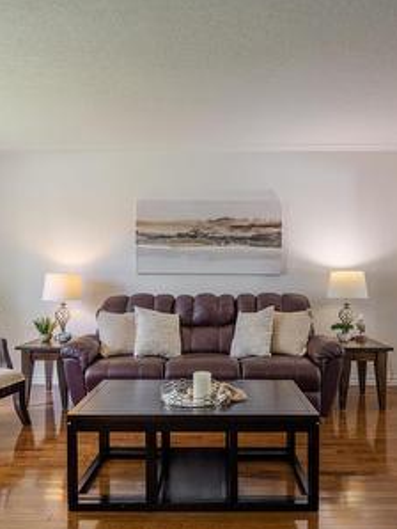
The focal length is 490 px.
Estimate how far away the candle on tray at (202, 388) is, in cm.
260.7
